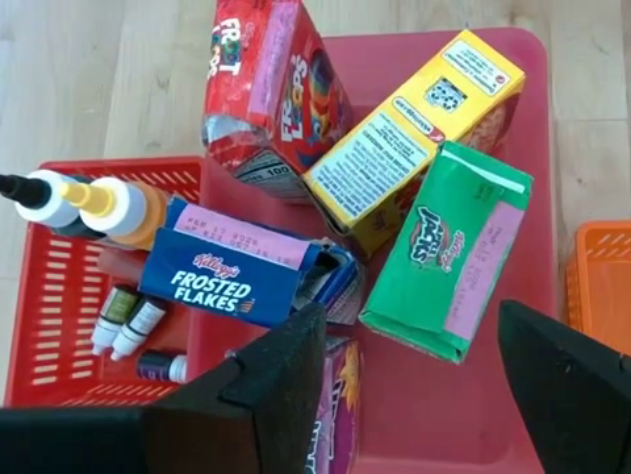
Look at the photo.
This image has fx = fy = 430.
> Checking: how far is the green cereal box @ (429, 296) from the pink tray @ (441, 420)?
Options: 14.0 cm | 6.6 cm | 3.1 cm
14.0 cm
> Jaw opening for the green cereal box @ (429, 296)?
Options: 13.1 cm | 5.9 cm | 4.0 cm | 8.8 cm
4.0 cm
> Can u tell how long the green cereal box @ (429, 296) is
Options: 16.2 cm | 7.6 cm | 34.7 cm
7.6 cm
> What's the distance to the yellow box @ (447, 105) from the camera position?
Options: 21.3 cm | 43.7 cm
21.3 cm
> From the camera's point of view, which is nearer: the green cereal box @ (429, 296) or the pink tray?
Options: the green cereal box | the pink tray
the green cereal box
